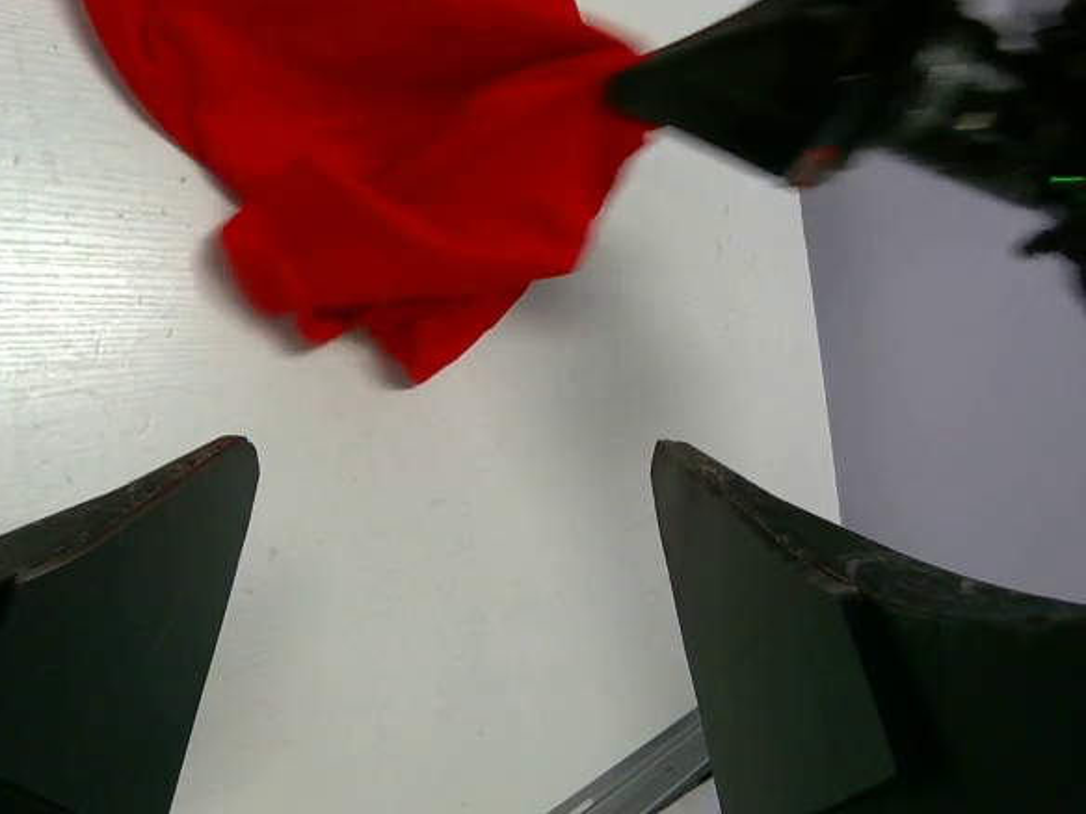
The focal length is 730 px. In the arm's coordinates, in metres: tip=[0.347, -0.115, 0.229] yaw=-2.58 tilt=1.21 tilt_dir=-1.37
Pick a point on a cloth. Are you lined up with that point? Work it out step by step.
Cloth: pixel (393, 93)
Where the gripper would land if it went straight down: (115, 482)
Error right in the image ≈ 0.092 m
Error up in the image ≈ 0.190 m
Image right, in the arm's axes = (cos(yaw), sin(yaw)) = (cos(-2.58), sin(-2.58)) = (-0.846, -0.533)
Image up, in the arm's axes = (-sin(yaw), cos(yaw)) = (0.533, -0.846)
Move = error right · image right + error up · image up = 0.092 · (-0.846, -0.533) + 0.190 · (0.533, -0.846) = (0.023, -0.210) m
New position = tip + move = (0.347, -0.115) + (0.023, -0.210) = (0.370, -0.325) m
Length of the move = √(0.023² + (-0.210)²) = 0.211 m
Lined up (within 0.02 m)? 0.211 ≥ 0.02, so no
